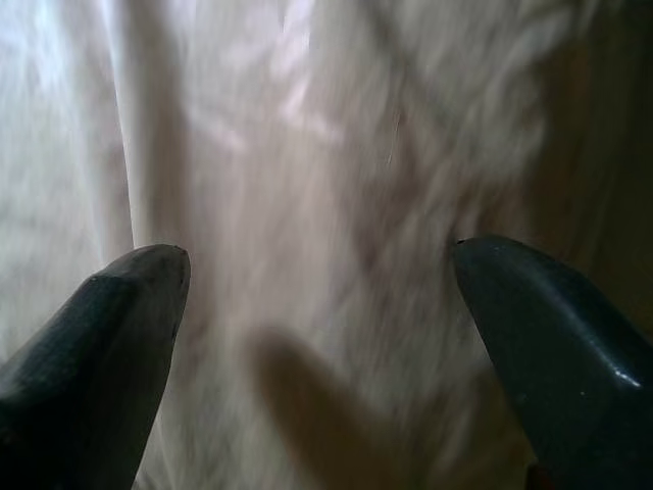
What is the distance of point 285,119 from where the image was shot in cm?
12.9

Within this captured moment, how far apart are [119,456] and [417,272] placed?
8.7cm

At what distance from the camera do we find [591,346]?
0.199 feet

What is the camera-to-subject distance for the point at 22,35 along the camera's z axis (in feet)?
0.671

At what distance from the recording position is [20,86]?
0.640ft

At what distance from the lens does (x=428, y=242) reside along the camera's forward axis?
0.122 meters

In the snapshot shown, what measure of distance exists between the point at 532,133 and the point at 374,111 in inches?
1.97

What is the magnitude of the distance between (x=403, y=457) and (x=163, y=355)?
0.088m

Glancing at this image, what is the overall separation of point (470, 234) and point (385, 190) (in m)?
0.030

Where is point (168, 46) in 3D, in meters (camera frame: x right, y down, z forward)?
(-0.062, -0.077, 0.159)

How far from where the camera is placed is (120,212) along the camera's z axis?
0.472ft

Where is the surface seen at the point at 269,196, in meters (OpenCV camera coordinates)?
(-0.018, -0.015, 0.129)

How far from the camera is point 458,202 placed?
12.2cm

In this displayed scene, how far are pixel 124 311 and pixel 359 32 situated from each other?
0.107 meters

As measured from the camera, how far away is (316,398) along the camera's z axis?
12.8cm

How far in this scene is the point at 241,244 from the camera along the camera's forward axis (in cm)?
13.0

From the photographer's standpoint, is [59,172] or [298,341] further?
[59,172]

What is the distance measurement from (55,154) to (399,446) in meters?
0.177

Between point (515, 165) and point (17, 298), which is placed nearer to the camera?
point (515, 165)

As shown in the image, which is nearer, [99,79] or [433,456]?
[433,456]

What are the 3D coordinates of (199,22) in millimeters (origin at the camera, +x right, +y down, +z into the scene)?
(-50, -86, 158)
